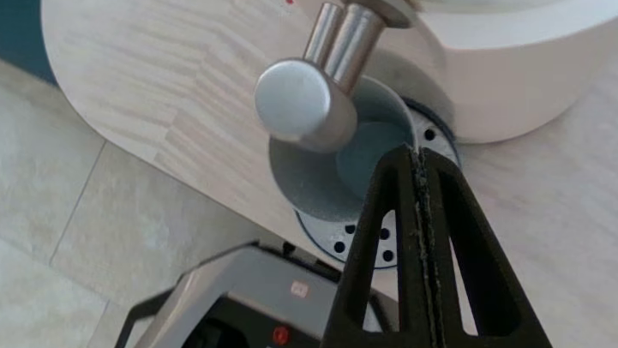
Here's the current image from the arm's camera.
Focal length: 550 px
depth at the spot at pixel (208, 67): 0.503m
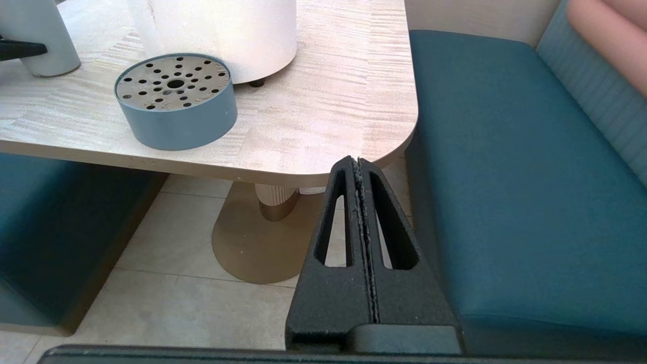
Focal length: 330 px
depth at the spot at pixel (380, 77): 0.520m
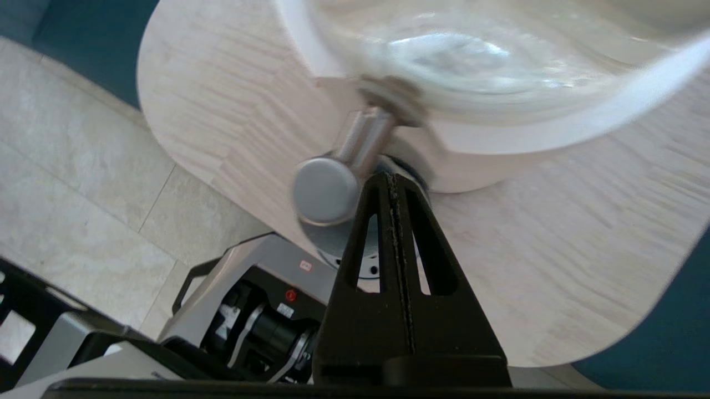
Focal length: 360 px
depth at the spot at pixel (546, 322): 0.378m
